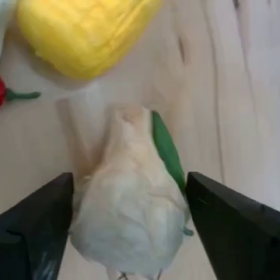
camera range to the small cream garlic located at <126, 198>: 3.3 inches
Euclidean distance the spot at <39, 178> to the small cream garlic located at <126, 198>: 1.8 inches
real distance the spot at <252, 188> to the spot at <68, 99>: 4.4 inches
the spot at <121, 155> distance from the spot at <278, 53>: 4.5 inches
distance from camera to the spot at <121, 155>: 3.7 inches
d(the spot at <57, 109>, the spot at <46, 34>): 1.4 inches
distant one of the spot at <68, 99>, the spot at <252, 188>: the spot at <252, 188>
depth at the spot at <278, 53>: 5.9 inches
